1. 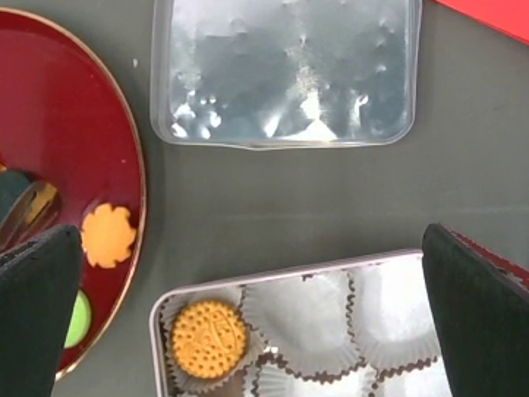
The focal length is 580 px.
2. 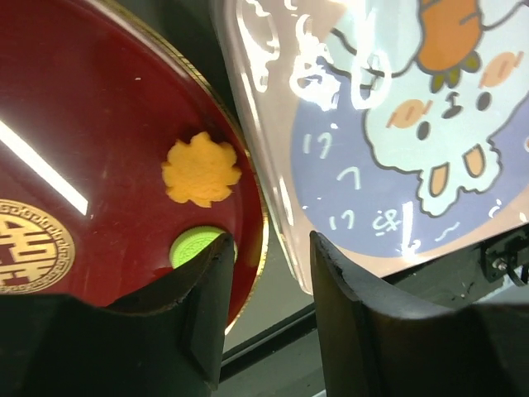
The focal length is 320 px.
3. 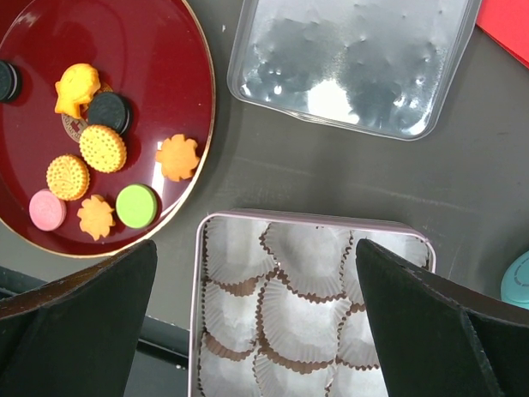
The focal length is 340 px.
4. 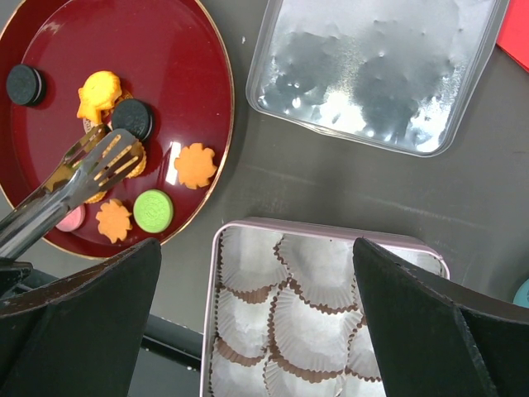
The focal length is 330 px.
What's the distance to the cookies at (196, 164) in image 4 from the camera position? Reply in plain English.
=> Roughly 31.3 cm from the viewpoint.
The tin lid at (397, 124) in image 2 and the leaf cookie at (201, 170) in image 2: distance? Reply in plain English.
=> approx 10.8 cm
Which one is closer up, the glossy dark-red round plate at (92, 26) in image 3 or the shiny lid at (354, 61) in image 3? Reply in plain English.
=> The shiny lid, it seems.
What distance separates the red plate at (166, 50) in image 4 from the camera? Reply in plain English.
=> Looks like 32.9 cm.
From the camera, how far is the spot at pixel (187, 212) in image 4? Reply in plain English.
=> Maybe 32.7 cm.
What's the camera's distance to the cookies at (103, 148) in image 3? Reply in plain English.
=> The camera is 32.8 cm from the cookies at (103, 148) in image 3.
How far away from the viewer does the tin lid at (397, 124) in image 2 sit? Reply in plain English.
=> About 15.6 cm from the camera.
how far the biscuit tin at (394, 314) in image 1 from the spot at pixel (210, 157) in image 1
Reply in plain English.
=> Straight line: 16.5 cm.
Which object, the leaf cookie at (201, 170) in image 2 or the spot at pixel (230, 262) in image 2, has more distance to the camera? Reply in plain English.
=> The leaf cookie at (201, 170) in image 2 is deeper.
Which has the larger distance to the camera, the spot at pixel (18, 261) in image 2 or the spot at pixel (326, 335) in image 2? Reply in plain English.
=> The spot at pixel (18, 261) in image 2, I'd say.
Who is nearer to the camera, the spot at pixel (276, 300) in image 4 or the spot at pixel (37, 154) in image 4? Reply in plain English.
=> Should be the spot at pixel (276, 300) in image 4.
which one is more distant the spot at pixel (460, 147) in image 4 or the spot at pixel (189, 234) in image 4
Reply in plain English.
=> The spot at pixel (189, 234) in image 4 is the farther one.
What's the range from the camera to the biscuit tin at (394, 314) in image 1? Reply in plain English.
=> The depth is 35.6 cm.
